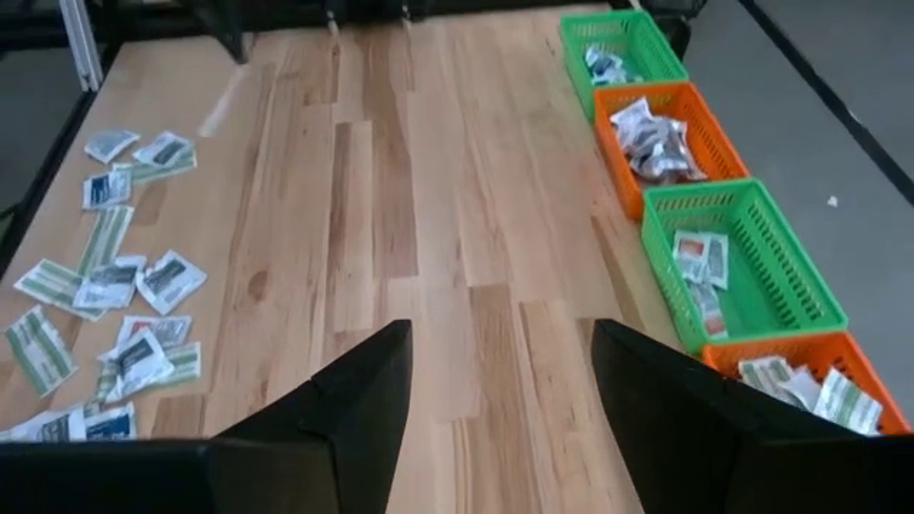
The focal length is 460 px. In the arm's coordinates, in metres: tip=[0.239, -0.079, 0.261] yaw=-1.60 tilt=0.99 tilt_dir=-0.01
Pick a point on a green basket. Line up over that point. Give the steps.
Green basket: at (779, 304)
Going straight down, the gripper lands at: (491, 507)
Gap right in the image: about 0.252 m
Gap up in the image: about 0.152 m
Image right, in the arm's axes = (cos(yaw), sin(yaw)) = (cos(-1.60), sin(-1.60)) = (-0.029, -1.000)
Image up, in the arm's axes = (-sin(yaw), cos(yaw)) = (1.000, -0.029)
Move = gap right * image right + gap up * image up = 0.252 * (-0.029, -1.000) + 0.152 * (1.000, -0.029) = (0.145, -0.256) m
New position = tip + move = (0.239, -0.079) + (0.145, -0.256) = (0.384, -0.335) m
Length of the move = sqrt(0.145^2 + (-0.256)^2) = 0.294 m
Lined up before the move (within 0.02 m)? 0.294 >= 0.02, so no
